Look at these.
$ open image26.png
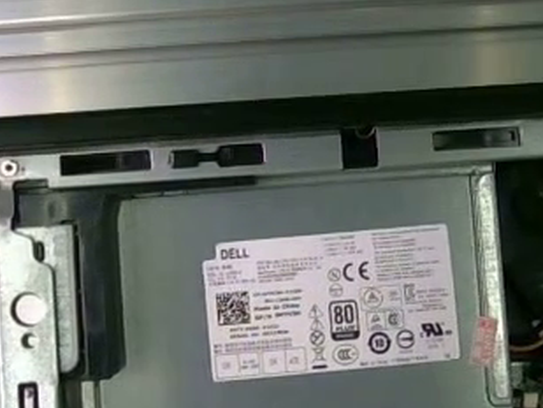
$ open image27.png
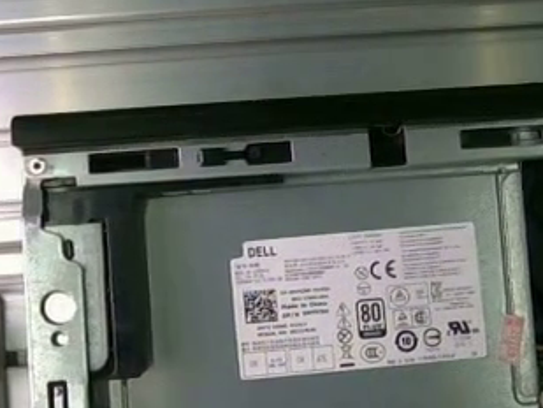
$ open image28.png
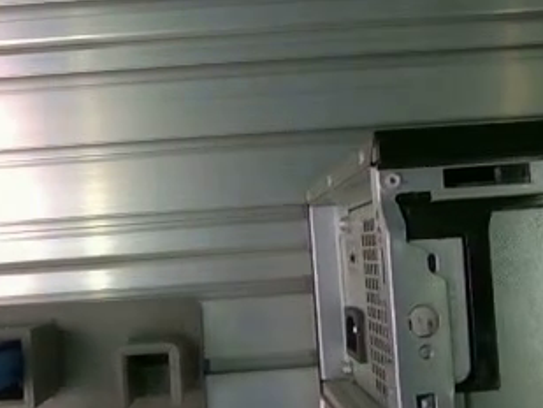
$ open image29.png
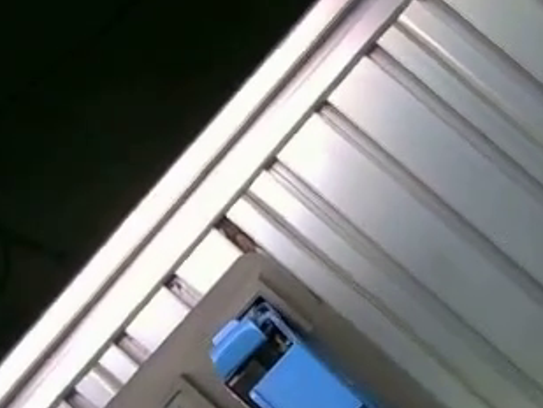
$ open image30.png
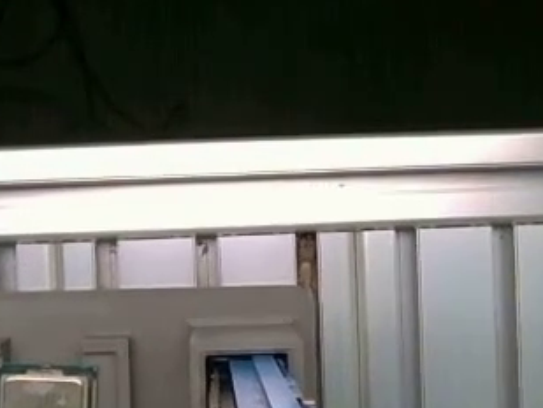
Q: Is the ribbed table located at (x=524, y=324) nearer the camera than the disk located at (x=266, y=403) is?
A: No.
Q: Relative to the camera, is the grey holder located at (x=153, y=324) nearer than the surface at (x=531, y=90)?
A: Yes.
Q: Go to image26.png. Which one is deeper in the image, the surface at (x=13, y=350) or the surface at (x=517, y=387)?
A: The surface at (x=517, y=387), it's more distant.
